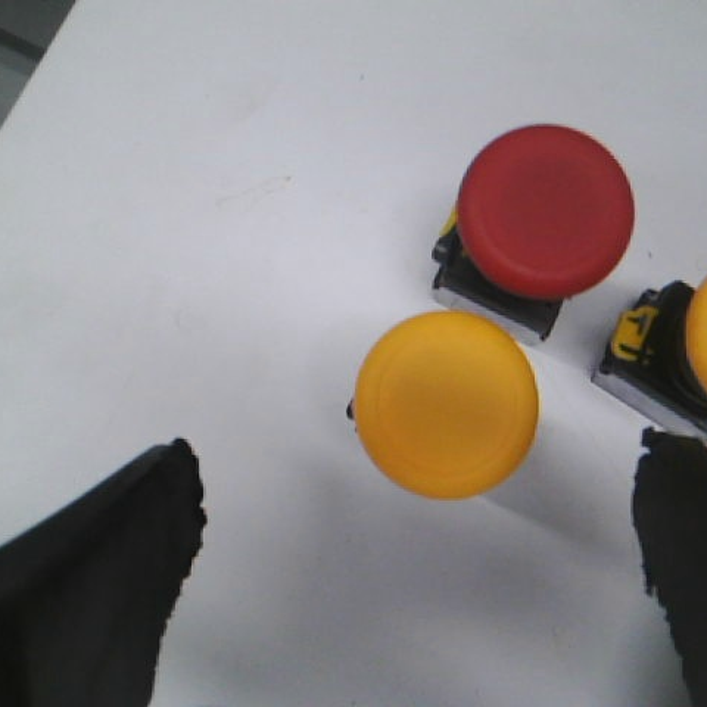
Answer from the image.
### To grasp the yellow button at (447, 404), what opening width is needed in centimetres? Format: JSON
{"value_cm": 3.8}

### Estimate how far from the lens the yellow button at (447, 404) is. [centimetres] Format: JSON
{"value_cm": 14.7}

